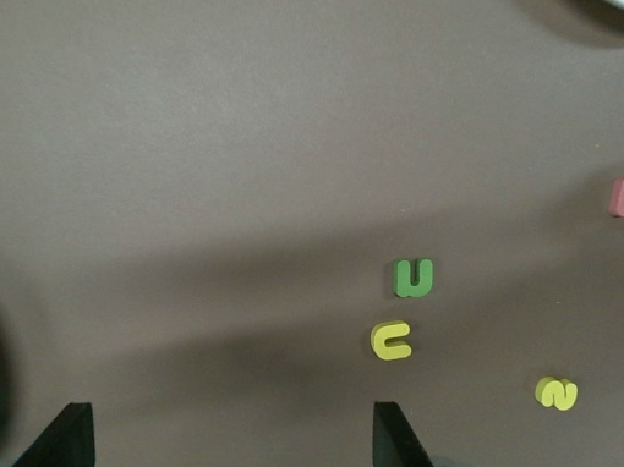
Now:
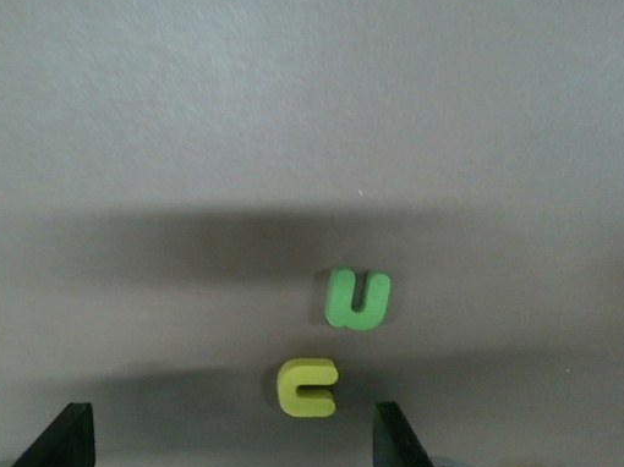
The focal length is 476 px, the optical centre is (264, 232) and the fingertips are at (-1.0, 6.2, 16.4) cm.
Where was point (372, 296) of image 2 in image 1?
[422, 274]
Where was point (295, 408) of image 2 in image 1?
[386, 354]
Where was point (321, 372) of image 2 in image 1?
[398, 328]
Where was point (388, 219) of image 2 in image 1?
[425, 223]
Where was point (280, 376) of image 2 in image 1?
[372, 336]
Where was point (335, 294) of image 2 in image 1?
[399, 277]
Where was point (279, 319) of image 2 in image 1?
[365, 299]
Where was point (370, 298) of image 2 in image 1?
[421, 276]
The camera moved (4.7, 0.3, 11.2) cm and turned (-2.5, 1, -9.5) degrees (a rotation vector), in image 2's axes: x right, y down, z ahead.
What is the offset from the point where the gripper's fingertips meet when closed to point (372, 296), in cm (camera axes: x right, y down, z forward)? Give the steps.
Same point in image 1: (422, 274)
Lens distortion: small
Without the rotation = (422, 274) rotated by (2.5, -1, 9.5) degrees = (405, 278)
Disparity in x = 405 - 372 = 33 px
Pixels from centre = 405 - 264 = 141 px
Depth = (focal length × move right - pixels from centre × move ahead) / disparity = (476 × 4.7 - 141 × 11.2) / 33 = (2237.2 - 1579.2) / 33 = 658 / 33 = 19.9 cm
Right of the camera = (x - centre x) × depth / focal length = (372 - 264) × 19.9 / 476 = 4.5 cm
Down from the camera = (y - centre y) × depth / focal length = (296 - 232) × 19.9 / 476 = 2.7 cm
From the fingertips = (right, down, depth) - fingertips = (4.5, 2.7, 19.9) - (-1.0, 6.2, 16.4) = (5.5, -3.5, 3.5) cm
Would the fingertips close on that exact spot? no
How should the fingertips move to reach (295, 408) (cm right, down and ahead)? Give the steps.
Same point in image 1: (386, 354)
Lens distortion: small
Without the rotation = (386, 354) rotated by (2.5, -1, 9.5) degrees = (356, 349)
Disparity in x = 356 - 295 = 61 px
Pixels from centre = 356 - 264 = 92 px
Depth = (focal length × move right - pixels from centre × move ahead) / disparity = (476 × 4.7 - 92 × 11.2) / 61 = (2237.2 - 1030.4) / 61 = 1206.8 / 61 = 19.8 cm
Right of the camera = (x - centre x) × depth / focal length = (295 - 264) × 19.8 / 476 = 1.3 cm
Down from the camera = (y - centre y) × depth / focal length = (408 - 232) × 19.8 / 476 = 7.3 cm
From the fingertips = (right, down, depth) - fingertips = (1.3, 7.3, 19.8) - (-1.0, 6.2, 16.4) = (2.3, 1.1, 3.4) cm
Would the fingertips close on that exact spot? no
